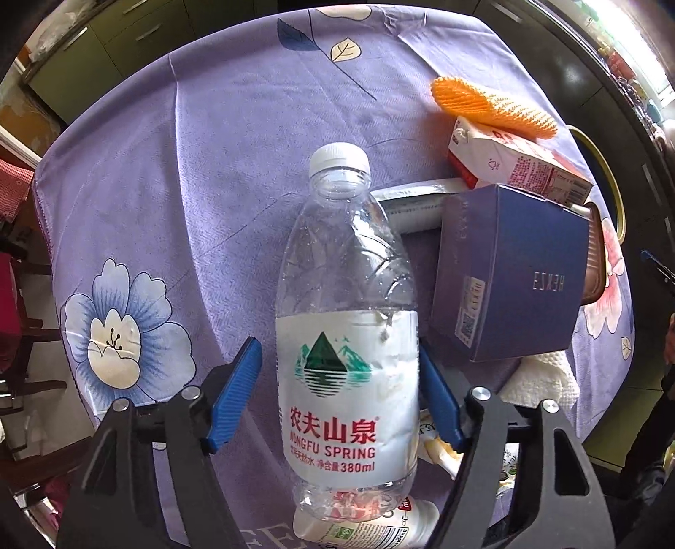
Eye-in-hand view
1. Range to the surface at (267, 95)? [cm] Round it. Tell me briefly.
Measured from the camera, the surface at (267, 95) is 16 cm away.
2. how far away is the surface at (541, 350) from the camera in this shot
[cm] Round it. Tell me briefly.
Along the camera's viewing axis, the surface at (541, 350) is 10 cm out.
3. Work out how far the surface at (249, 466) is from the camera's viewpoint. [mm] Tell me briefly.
The surface at (249, 466) sits 126 mm from the camera.
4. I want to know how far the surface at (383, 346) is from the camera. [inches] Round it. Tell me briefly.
The distance from the camera to the surface at (383, 346) is 3 in.
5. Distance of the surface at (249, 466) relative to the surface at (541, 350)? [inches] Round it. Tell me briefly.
The Euclidean distance from the surface at (541, 350) to the surface at (249, 466) measures 7 in.
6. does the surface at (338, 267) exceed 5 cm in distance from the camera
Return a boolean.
true
